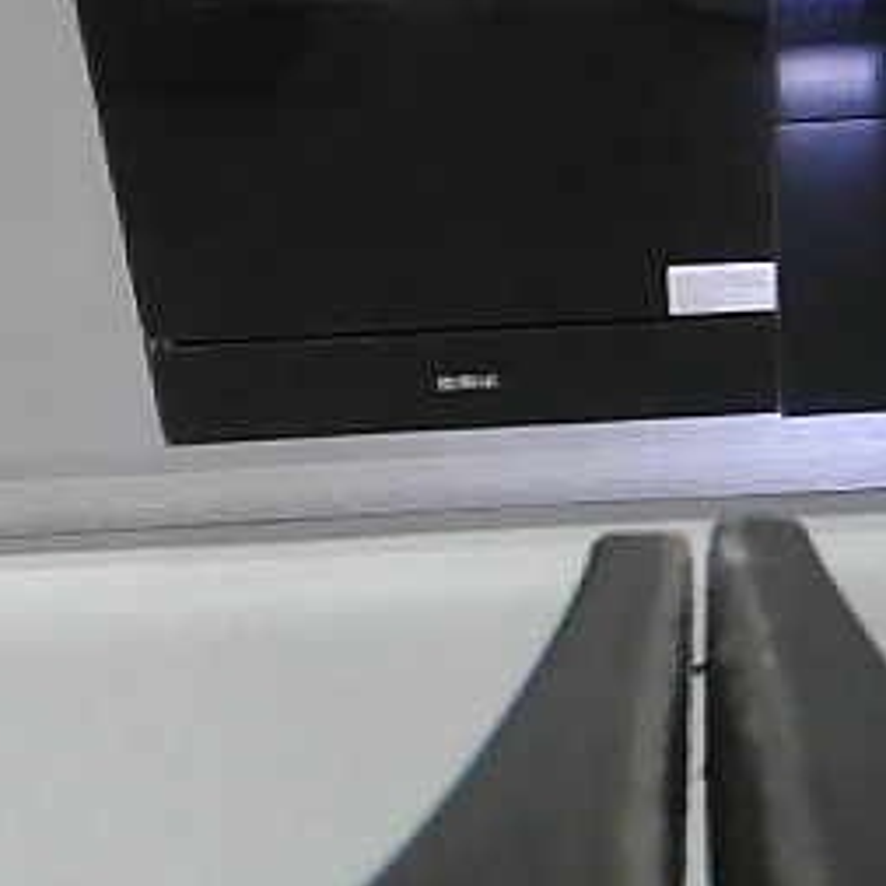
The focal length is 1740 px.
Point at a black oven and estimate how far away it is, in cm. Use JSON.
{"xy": [432, 68], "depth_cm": 148.7}
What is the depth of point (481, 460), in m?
1.68
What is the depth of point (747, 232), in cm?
156.7
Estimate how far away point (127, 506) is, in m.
1.69
